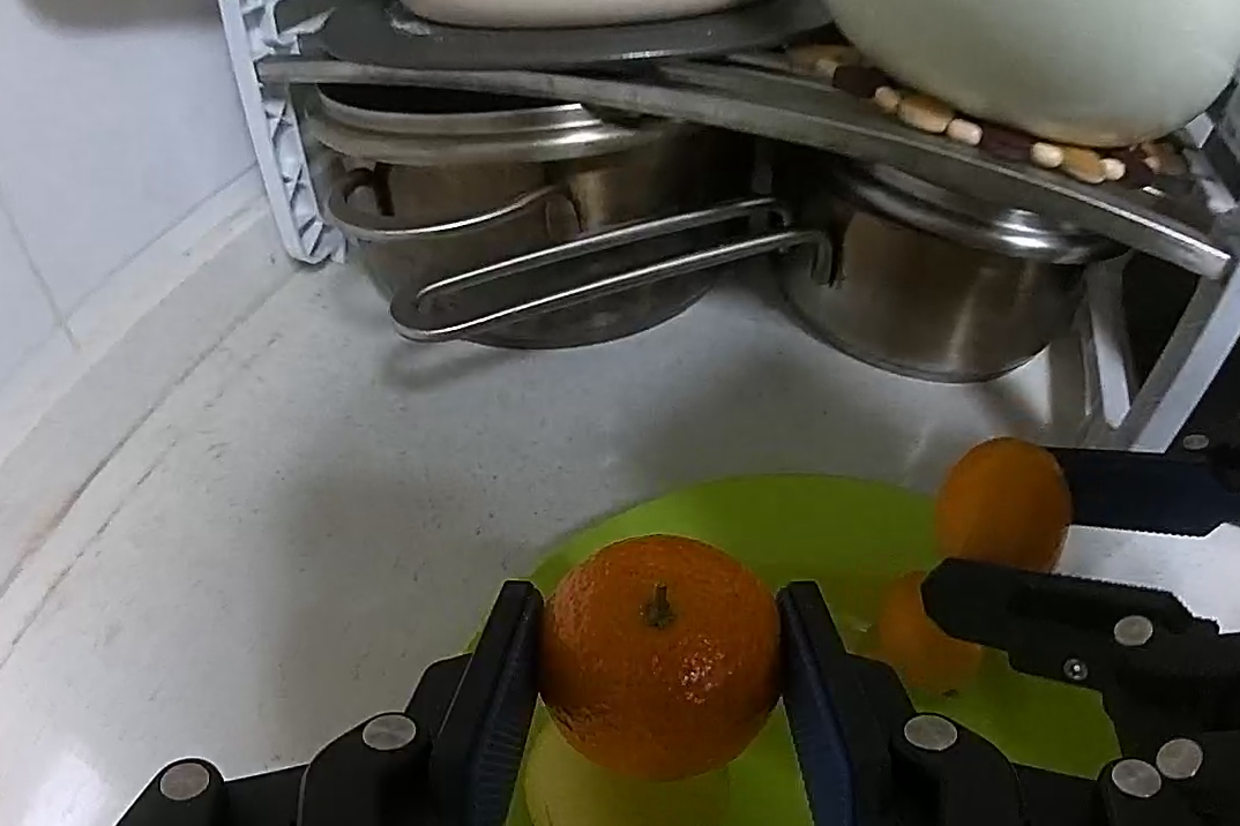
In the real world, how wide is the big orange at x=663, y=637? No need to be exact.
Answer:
4 centimeters.
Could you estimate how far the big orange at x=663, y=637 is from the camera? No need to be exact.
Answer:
10 centimeters.
